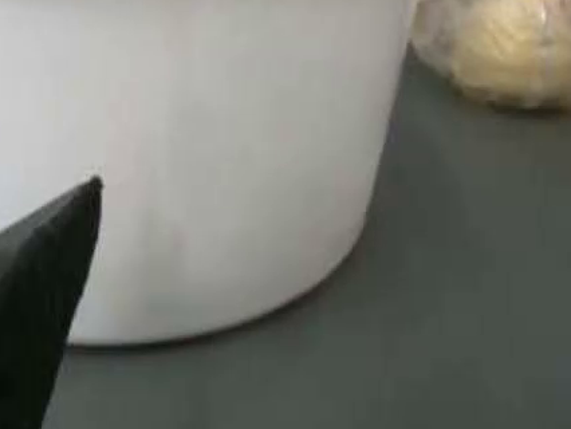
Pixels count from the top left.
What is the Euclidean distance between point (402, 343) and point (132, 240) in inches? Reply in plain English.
Approximately 3.5 inches.
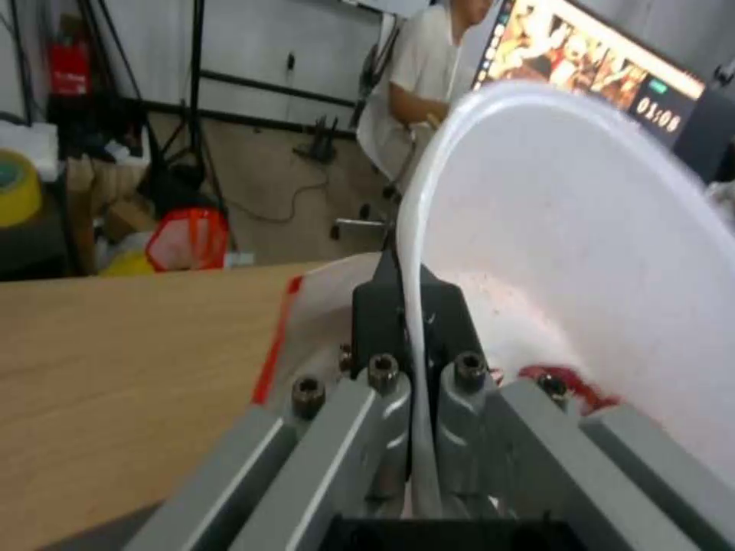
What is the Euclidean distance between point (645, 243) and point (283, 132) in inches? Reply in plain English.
Approximately 114.0 inches.
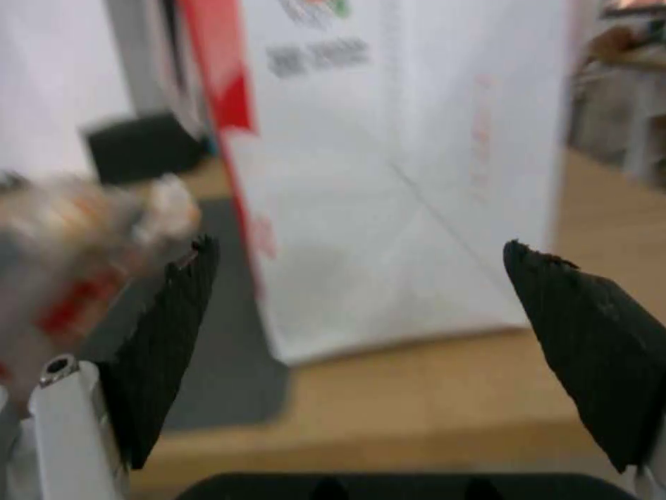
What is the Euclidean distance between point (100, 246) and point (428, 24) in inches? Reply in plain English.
Approximately 18.2 inches.
